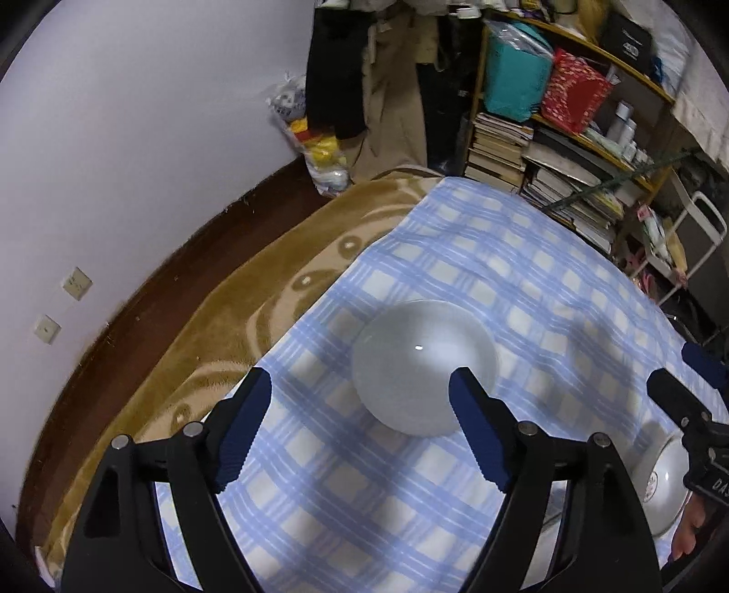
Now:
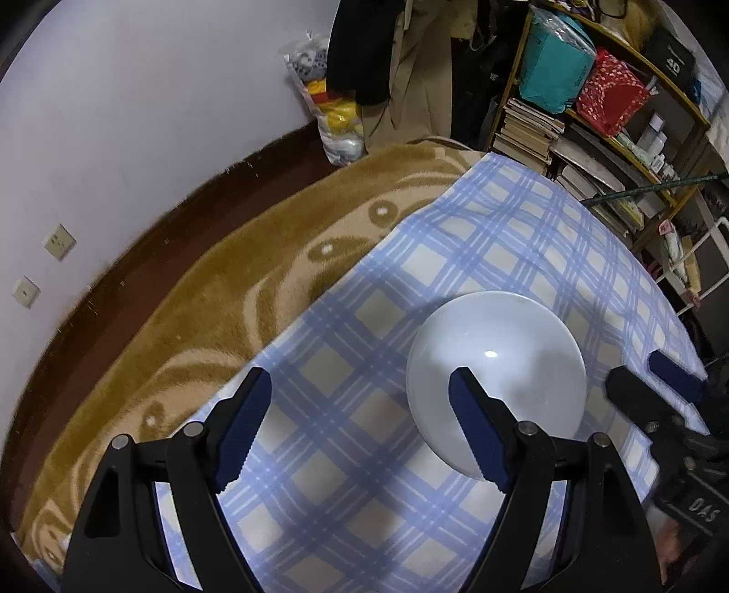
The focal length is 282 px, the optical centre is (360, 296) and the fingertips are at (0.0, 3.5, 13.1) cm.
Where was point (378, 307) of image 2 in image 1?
[344, 321]
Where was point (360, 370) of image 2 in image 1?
[331, 367]
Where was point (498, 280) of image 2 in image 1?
[439, 290]
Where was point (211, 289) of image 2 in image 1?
[220, 318]
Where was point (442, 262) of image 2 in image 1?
[392, 282]
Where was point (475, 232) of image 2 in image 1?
[422, 254]
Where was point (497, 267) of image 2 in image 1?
[440, 280]
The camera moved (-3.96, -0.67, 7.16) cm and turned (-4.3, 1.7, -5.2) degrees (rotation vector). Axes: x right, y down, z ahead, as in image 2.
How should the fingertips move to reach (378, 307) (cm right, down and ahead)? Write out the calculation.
Same point in image 1: (344, 321)
Lens distortion: small
Corrected for the turn = (344, 321) rotated by (4.3, -1.7, 5.2) degrees = (334, 298)
Disparity in x = 334 − 378 = -44 px
Pixels from centre = 334 − 360 = -26 px
Depth = (focal length × move right − pixels from centre × move ahead) / disparity = (282 × (-3.96) − (-26) × 7.16) / (-44) = (-1116.72 − (-186.16)) / (-44) = -930.56 / (-44) = 21.1 cm
Right of the camera = (x − centre x) × depth / focal length = (378 − 360) × 21.1 / 282 = 1.3 cm
Down from the camera = (y − centre y) × depth / focal length = (307 − 296) × 21.1 / 282 = 0.8 cm
From the fingertips = (right, down, depth) − fingertips = (1.3, 0.8, 21.1) − (0.0, 3.5, 13.1) = (1.3, -2.7, 8.0) cm
Between the fingers? no
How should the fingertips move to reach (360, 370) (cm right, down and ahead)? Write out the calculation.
Same point in image 1: (331, 367)
Lens distortion: small
Corrected for the turn = (331, 367) rotated by (4.3, -1.7, 5.2) degrees = (318, 342)
Disparity in x = 318 − 360 = -42 px
Pixels from centre = 318 − 360 = -42 px
Depth = (focal length × move right − pixels from centre × move ahead) / disparity = (282 × (-3.96) − (-42) × 7.16) / (-42) = (-1116.72 − (-300.72)) / (-42) = -816 / (-42) = 19.4 cm
Right of the camera = (x − centre x) × depth / focal length = (360 − 360) × 19.4 / 282 = 0.0 cm
Down from the camera = (y − centre y) × depth / focal length = (370 − 296) × 19.4 / 282 = 5.1 cm
From the fingertips = (right, down, depth) − fingertips = (0.0, 5.1, 19.4) − (0.0, 3.5, 13.1) = (0.0, 1.6, 6.3) cm
Between the fingers? no
